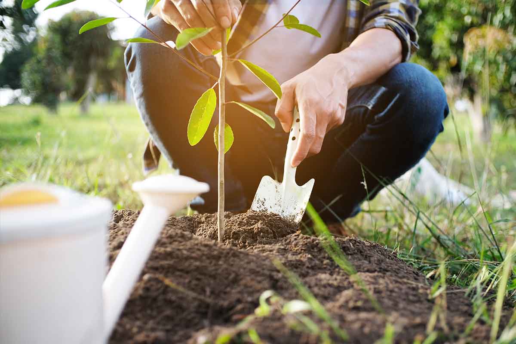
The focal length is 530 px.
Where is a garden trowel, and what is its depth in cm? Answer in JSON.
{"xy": [288, 188], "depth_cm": 77.4}
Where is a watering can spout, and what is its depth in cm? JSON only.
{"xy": [144, 238], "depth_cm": 52.2}
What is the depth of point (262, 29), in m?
0.980
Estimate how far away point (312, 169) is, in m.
1.058
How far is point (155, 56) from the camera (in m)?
0.938
